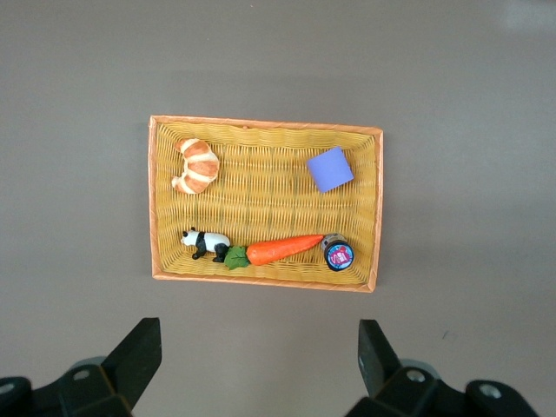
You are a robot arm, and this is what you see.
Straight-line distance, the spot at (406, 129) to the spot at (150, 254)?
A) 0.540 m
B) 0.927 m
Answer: A) 0.540 m
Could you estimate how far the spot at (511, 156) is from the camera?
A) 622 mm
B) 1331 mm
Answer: A) 622 mm
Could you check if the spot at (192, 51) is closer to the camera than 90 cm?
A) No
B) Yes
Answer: B) Yes
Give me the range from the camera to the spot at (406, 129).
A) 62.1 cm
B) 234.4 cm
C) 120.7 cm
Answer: A) 62.1 cm
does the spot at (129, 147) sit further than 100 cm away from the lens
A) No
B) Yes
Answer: A) No
